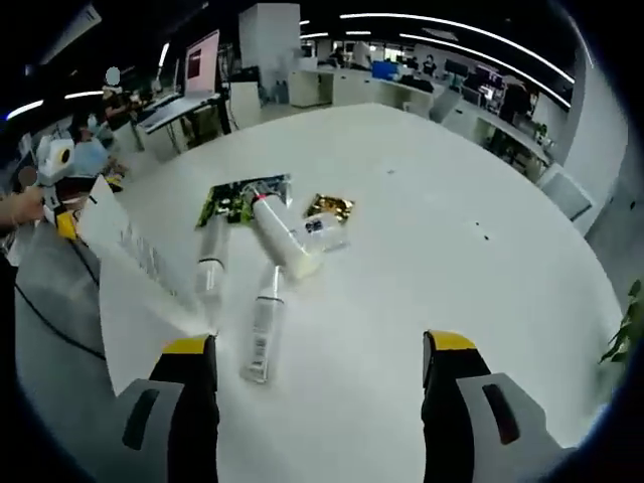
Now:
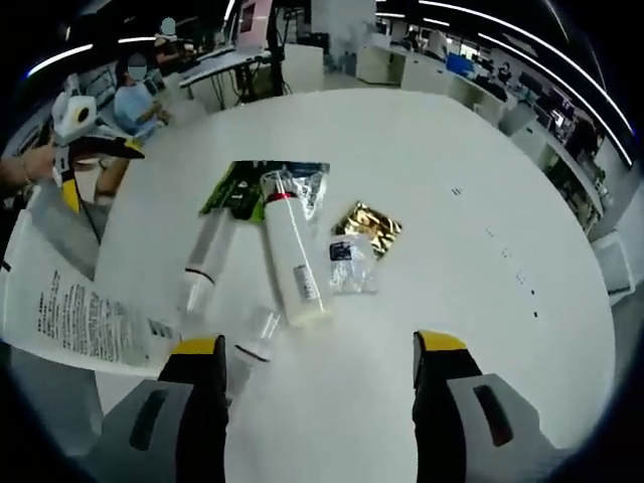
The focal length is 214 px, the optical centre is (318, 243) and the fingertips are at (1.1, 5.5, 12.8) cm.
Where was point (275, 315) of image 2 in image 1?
[280, 270]
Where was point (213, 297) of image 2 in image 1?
[225, 280]
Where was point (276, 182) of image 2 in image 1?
[253, 192]
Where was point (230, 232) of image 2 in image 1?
[227, 232]
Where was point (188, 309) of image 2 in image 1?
[208, 289]
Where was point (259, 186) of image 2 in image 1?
[239, 199]
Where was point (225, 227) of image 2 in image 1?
[224, 227]
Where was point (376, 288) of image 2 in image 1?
[347, 243]
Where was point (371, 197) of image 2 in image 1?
[327, 189]
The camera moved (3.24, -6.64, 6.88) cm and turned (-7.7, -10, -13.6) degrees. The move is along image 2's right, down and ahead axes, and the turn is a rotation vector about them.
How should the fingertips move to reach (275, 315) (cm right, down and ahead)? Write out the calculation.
Match in image 1: (280, 270)
Lens distortion: small
Without the rotation = (280, 270) rotated by (7.7, 10, 13.6) degrees = (316, 236)
Disparity in y = 236 - 315 = -79 px
Pixels from centre = 236 - 243 = -7 px
Depth = (focal length * move down - pixels from centre * move ahead) / disparity = (214 * (-6.64) - (-7) * 6.88) / (-79) = (-1420.96 - (-48.16)) / (-79) = -1372.8 / (-79) = 17.4 cm
Right of the camera: about -3.7 cm
Down from the camera: about 6.1 cm
Offset = (right, down, depth) - fingertips = (-3.7, 6.1, 17.4) - (1.1, 5.5, 12.8) = (-4.8, 0.6, 4.6) cm
Between the fingers? no
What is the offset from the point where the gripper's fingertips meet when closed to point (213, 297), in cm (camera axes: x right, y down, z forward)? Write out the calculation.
Match in image 1: (225, 280)
Lens distortion: too large to triangulate
Depth: about 19.5 cm
Right of the camera: about -10.7 cm
Down from the camera: about 5.5 cm
Offset = (right, down, depth) - fingertips = (-10.7, 5.5, 19.5) - (1.1, 5.5, 12.8) = (-11.8, 0.0, 6.7) cm
Between the fingers? no
